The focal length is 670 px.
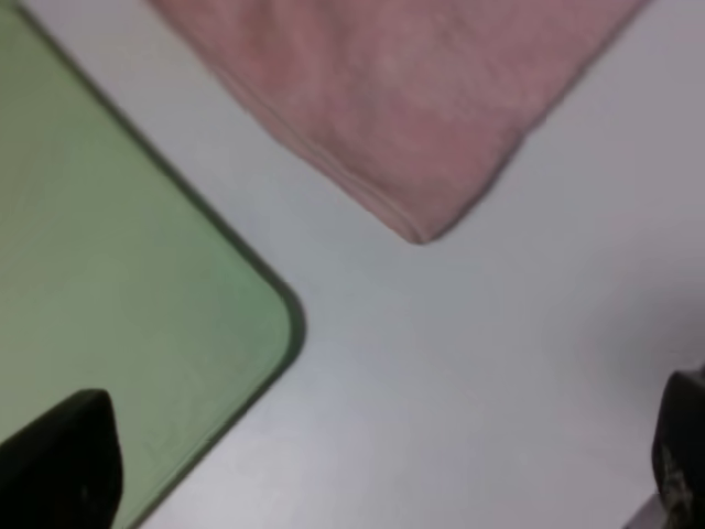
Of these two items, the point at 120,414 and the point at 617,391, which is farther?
the point at 120,414

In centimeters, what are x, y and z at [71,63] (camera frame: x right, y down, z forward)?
(-20.3, -14.6, 47.8)

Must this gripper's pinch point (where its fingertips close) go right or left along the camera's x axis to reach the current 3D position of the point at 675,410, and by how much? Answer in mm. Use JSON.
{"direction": "right", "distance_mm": 50}

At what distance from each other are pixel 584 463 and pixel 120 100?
376 mm

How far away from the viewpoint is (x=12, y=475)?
0.303 feet

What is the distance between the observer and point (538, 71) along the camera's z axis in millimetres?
403

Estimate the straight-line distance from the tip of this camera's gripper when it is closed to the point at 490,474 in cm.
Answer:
27.5

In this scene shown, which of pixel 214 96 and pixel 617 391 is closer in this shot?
pixel 617 391

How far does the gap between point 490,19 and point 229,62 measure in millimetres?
172

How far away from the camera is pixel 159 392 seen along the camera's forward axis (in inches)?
16.57

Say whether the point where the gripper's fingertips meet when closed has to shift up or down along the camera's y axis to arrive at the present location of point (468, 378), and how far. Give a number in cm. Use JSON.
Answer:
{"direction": "down", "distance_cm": 3.3}

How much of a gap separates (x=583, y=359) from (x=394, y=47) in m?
0.219

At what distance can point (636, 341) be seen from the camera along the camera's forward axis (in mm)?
372

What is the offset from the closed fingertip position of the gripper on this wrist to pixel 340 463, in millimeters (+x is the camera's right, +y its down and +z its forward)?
(-13, 84, 270)

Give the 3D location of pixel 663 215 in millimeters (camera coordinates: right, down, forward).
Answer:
(173, -30, 381)

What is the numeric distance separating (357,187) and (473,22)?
0.125 meters

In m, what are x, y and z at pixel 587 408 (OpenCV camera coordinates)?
(0.127, 0.077, 0.371)

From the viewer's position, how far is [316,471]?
396 mm

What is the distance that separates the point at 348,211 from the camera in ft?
1.370

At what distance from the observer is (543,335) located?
1.251 ft

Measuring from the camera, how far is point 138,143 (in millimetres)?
455

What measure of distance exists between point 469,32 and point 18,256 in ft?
1.091

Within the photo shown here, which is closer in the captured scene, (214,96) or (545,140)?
(545,140)

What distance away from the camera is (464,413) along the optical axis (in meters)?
0.383

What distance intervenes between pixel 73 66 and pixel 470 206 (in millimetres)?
300
